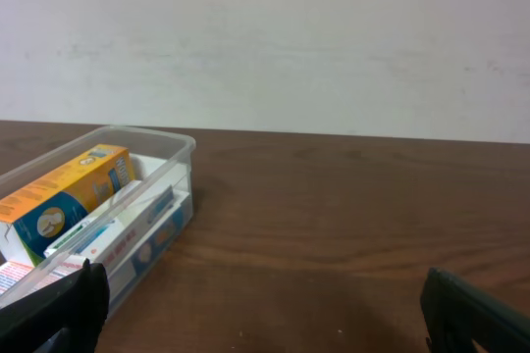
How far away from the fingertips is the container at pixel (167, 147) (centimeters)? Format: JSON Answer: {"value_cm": 29.8}
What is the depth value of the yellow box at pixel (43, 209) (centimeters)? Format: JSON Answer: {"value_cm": 26.9}
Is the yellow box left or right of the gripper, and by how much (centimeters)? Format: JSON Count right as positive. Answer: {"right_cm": -18.9}
